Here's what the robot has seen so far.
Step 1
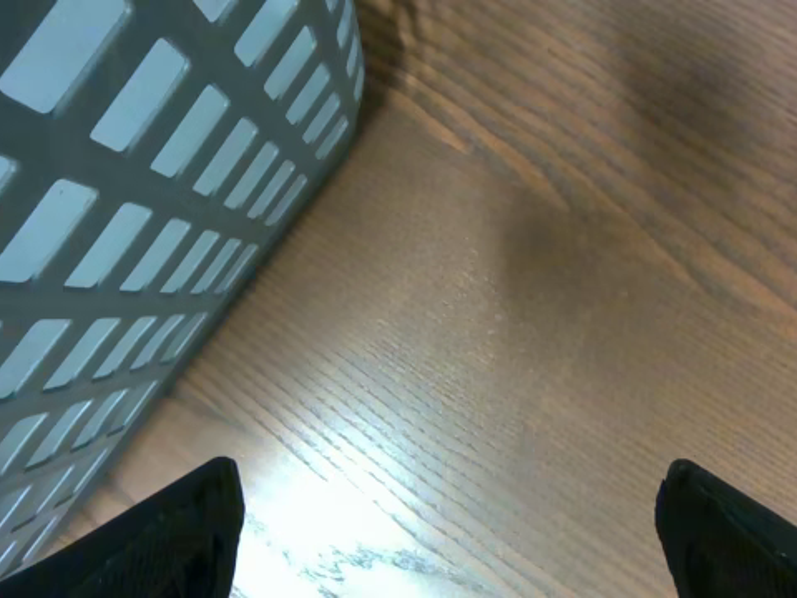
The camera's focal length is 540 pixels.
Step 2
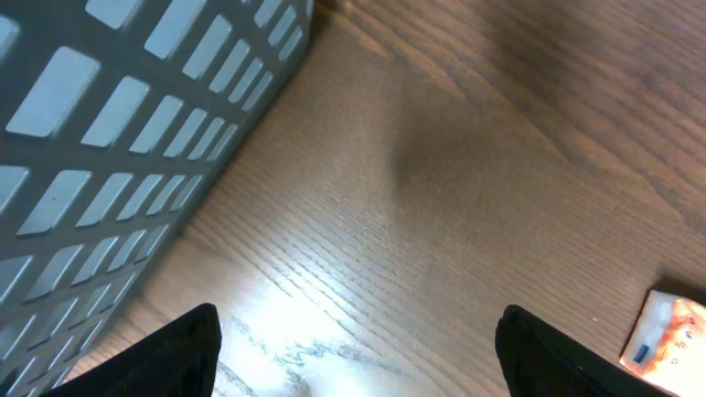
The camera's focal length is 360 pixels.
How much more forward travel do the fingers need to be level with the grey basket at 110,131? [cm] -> Something like 4.8 centimeters.
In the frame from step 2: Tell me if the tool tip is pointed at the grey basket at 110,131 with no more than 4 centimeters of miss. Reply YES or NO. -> NO
